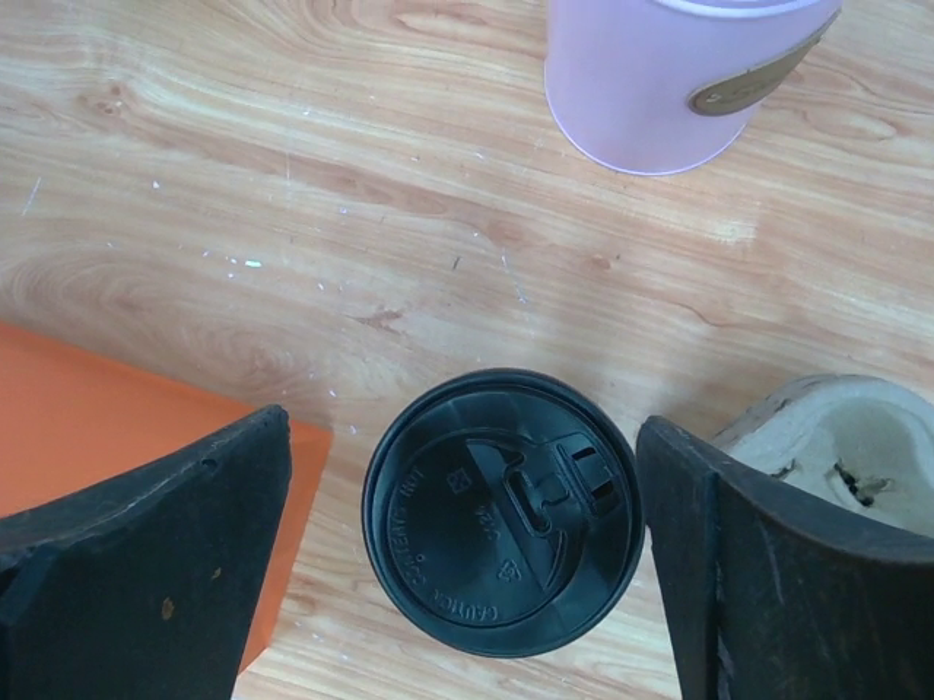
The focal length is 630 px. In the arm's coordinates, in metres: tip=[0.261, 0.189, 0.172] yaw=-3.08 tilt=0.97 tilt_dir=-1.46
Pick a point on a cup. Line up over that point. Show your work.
Cup: pixel (663, 66)
Going straight down, the gripper lands at: (503, 413)
Offset right in the image ≈ 0.062 m
Offset up in the image ≈ 0.115 m
Image right, in the arm's axes = (cos(yaw), sin(yaw)) = (cos(-3.08), sin(-3.08)) = (-0.998, -0.062)
Image up, in the arm's axes = (-sin(yaw), cos(yaw)) = (0.062, -0.998)
Move = offset right * image right + offset up * image up = 0.062 * (-0.998, -0.062) + 0.115 * (0.062, -0.998) = (-0.055, -0.119) m
Target = tip + move = (0.261, 0.189) + (-0.055, -0.119) = (0.206, 0.070) m
Distance to move = sqrt((-0.055)^2 + (-0.119)^2) = 0.131 m
Lined up already (within 0.02 m)? 0.131 >= 0.02, so no
